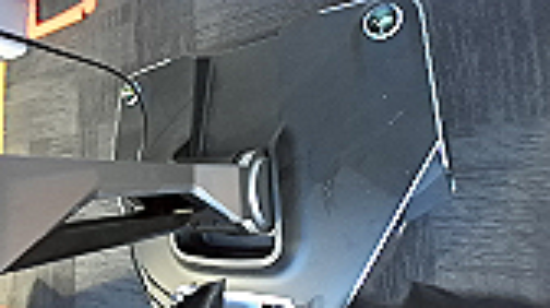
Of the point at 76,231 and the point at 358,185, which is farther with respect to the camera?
the point at 358,185

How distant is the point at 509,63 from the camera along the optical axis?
59.2cm

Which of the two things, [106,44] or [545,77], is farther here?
[106,44]

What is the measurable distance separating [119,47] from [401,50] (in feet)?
3.46

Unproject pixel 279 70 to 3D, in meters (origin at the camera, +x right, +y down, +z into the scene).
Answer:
(0.023, -0.152, 0.504)

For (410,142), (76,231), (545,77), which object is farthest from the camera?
(545,77)

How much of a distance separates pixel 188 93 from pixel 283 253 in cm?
36.9

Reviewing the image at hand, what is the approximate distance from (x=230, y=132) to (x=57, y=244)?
0.37 metres

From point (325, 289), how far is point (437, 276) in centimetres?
36.6

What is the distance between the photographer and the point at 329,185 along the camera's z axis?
0.43m

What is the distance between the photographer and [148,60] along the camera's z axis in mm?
1028

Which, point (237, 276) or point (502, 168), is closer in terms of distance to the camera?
point (237, 276)

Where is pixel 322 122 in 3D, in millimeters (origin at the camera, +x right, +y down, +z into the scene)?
(87, -53, 451)

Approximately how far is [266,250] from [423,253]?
15.07 inches

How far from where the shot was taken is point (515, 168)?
0.57 metres

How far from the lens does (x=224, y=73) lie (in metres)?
0.61

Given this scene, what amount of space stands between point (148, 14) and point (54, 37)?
57.7 cm

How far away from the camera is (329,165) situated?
43.4cm

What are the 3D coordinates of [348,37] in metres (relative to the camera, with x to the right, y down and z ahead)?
(0.131, -0.191, 0.457)

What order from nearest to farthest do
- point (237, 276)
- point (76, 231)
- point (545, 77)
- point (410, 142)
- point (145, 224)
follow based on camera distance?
point (76, 231), point (145, 224), point (410, 142), point (237, 276), point (545, 77)

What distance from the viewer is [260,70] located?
1.861 feet

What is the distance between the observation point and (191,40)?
0.95 m

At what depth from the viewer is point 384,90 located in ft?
1.37
